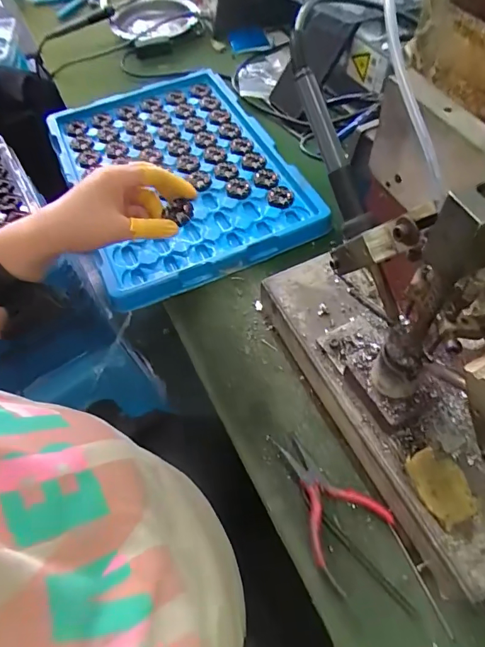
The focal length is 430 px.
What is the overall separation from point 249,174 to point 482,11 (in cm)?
30.8

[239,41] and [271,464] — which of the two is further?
[239,41]

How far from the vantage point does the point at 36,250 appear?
0.368 meters

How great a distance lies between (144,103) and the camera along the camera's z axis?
26.38 inches

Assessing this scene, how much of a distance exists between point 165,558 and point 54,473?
0.322 ft

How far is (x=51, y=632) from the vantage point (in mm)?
218

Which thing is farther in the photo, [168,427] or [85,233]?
[168,427]

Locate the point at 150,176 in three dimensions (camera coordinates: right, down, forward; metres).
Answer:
(-0.086, -0.137, 0.402)

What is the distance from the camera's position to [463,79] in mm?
269

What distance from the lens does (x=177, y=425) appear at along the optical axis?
59.3 cm

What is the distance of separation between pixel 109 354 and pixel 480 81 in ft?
2.287

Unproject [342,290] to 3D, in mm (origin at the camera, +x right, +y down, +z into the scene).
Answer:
(96, -32, 412)

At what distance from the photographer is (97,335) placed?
0.768m

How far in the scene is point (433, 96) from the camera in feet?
0.685

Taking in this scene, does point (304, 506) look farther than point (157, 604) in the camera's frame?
Yes

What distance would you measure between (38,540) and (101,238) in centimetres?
24.3

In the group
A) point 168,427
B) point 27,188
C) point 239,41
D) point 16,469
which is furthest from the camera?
point 239,41

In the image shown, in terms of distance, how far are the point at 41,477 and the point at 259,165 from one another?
18.08 inches

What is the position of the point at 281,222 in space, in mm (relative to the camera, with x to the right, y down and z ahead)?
(47, -121, 518)

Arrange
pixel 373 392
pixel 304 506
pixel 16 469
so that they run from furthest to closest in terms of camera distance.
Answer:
pixel 304 506
pixel 373 392
pixel 16 469

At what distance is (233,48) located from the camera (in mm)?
832

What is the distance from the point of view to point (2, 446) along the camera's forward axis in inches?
10.09

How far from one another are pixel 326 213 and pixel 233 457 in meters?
0.329
